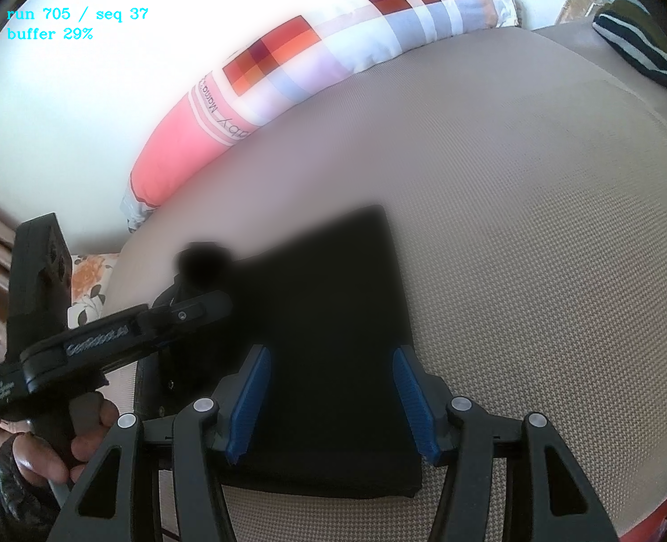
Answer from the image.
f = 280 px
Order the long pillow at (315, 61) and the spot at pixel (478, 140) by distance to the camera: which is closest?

spot at pixel (478, 140)

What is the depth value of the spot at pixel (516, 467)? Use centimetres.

5.4

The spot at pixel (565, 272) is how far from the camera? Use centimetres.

13.2

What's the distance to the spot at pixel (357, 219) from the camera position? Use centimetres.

21.5

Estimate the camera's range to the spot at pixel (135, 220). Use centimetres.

62.3

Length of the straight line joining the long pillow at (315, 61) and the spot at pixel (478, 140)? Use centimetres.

30.4

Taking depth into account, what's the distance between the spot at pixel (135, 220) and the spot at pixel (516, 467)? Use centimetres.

86.2

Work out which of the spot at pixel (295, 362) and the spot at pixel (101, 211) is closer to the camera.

spot at pixel (295, 362)

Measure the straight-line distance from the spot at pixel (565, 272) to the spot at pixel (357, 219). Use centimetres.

16.0

